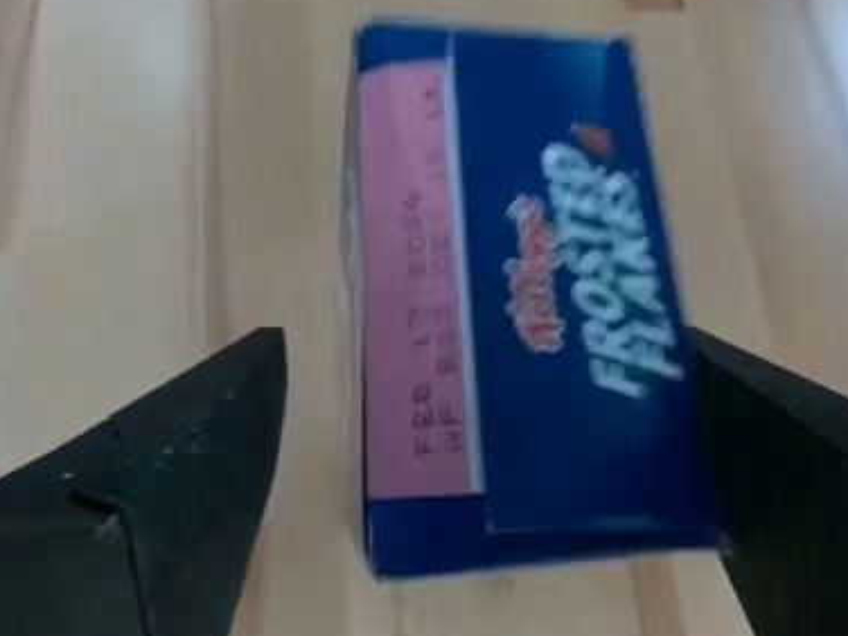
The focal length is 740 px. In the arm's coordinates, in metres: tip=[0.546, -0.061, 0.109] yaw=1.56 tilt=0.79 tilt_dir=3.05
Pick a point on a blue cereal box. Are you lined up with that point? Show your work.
Blue cereal box: at (528, 359)
Where the gripper would land if lowered straight down: (490, 363)
Error right in the picture ~ 0.000 m
Error up in the picture ~ -0.006 m
Picture right, in the arm's axes = (cos(yaw), sin(yaw)) = (cos(1.56), sin(1.56)) = (0.011, 1.000)
Picture up, in the arm's axes = (-sin(yaw), cos(yaw)) = (-1.000, 0.011)
Move = error right * picture right + error up * picture up = 0.000 * (0.011, 1.000) + (-0.006) * (-1.000, 0.011) = (0.006, 0.000) m
New position = tip + move = (0.546, -0.061) + (0.006, 0.000) = (0.552, -0.061) m
Length of the move = sqrt(0.006**2 + 0.000**2) = 0.006 m
Lined up (within 0.02 m)? 0.006 < 0.02, so yes
